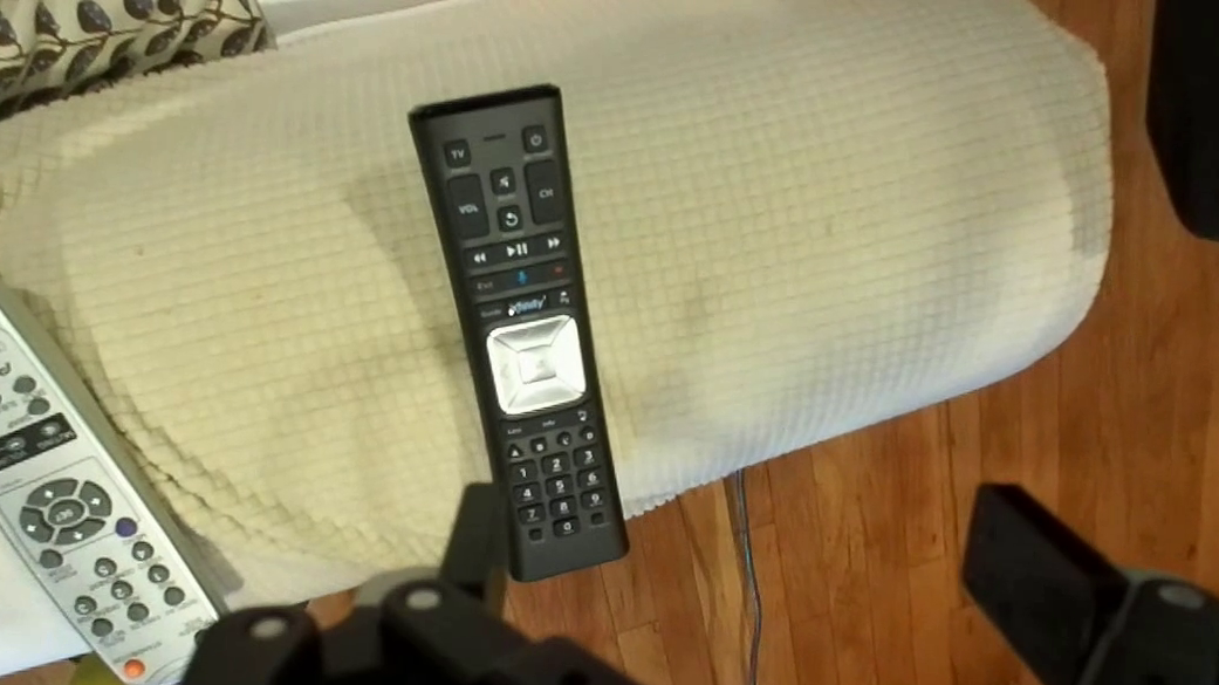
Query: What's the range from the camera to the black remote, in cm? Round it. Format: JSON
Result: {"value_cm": 28}
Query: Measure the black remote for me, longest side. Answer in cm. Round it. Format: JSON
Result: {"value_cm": 18}
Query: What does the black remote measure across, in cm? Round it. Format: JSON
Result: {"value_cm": 5}
